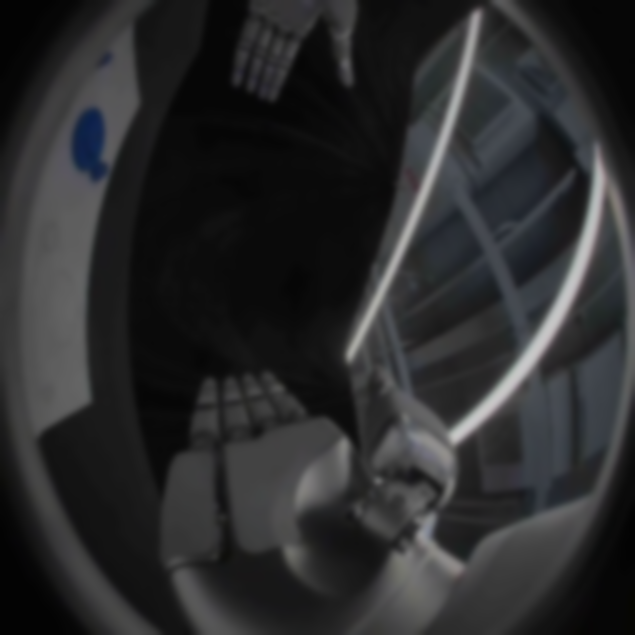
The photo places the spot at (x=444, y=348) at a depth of two hundred eight centimetres.
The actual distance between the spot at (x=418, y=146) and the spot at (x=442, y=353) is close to two hundred twenty-seven centimetres.
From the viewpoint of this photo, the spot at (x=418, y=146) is one hundred sixty-four centimetres away.
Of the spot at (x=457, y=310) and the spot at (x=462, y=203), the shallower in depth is the spot at (x=462, y=203).
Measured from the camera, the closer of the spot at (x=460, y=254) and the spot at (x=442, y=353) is the spot at (x=460, y=254).
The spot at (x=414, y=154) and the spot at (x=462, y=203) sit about ninety-eight centimetres from each other.
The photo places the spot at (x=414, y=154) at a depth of one hundred seventy-three centimetres.
